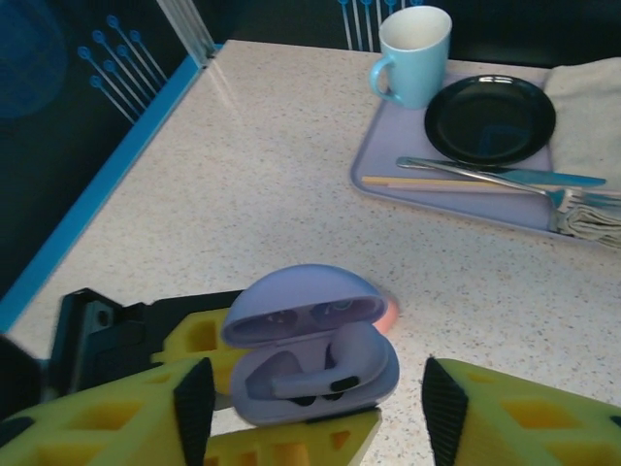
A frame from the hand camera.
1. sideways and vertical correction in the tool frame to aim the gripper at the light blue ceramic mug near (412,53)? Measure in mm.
right 113 / up 69
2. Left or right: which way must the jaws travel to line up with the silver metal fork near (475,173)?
right
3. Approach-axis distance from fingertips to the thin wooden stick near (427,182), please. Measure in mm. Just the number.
371
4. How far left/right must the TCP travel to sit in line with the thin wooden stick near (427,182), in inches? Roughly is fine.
right 5
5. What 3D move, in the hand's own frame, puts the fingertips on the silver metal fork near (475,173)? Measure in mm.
right 186 / down 55 / forward 356
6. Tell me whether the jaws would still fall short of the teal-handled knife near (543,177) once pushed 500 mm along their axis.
no
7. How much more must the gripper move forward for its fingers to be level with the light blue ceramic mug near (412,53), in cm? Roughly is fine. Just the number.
42
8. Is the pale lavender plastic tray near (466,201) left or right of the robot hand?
right
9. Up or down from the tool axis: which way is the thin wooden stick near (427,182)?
down
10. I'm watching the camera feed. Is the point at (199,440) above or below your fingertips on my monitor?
below
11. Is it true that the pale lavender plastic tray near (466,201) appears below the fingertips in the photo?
no
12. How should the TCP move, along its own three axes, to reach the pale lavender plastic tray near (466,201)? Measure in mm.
right 177 / down 86 / forward 347
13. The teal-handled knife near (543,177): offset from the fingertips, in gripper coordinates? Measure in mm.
right 255 / down 53 / forward 337
